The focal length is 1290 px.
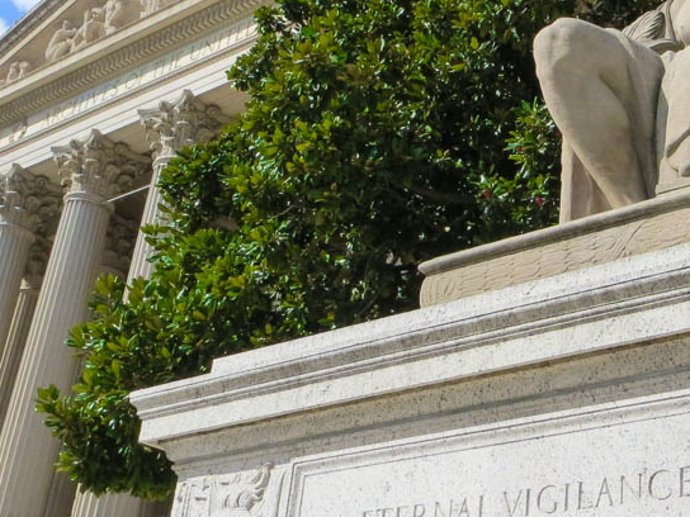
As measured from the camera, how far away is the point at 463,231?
39.8 ft

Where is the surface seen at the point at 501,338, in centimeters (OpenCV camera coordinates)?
(49, 25, 402)

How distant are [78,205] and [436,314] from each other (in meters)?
26.0

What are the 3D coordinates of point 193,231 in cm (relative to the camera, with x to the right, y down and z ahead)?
(-158, -31, 1399)

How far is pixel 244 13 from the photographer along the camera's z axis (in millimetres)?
28280

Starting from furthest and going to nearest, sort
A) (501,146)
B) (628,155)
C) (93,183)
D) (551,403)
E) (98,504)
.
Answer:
(93,183)
(98,504)
(501,146)
(628,155)
(551,403)

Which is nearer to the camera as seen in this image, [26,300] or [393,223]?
[393,223]

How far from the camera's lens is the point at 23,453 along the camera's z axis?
26.8 meters

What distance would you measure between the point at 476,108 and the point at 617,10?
1602mm

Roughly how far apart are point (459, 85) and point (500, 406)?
8153 mm

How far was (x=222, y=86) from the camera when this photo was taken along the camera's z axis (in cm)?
2742

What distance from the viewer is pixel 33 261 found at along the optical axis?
112ft

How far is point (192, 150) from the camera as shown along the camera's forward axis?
1447 cm

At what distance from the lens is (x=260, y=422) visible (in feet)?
15.3

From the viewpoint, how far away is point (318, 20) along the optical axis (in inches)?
516

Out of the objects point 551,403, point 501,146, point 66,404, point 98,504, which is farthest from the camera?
point 98,504

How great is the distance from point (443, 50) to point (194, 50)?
1797 centimetres

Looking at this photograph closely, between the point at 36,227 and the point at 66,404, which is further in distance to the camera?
the point at 36,227

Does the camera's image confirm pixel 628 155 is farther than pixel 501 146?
No

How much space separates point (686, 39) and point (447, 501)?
2.44 meters

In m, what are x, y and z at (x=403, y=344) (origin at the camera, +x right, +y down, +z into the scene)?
(0.20, 0.28, 4.26)

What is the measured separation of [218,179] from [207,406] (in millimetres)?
9459

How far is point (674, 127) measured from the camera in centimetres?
499
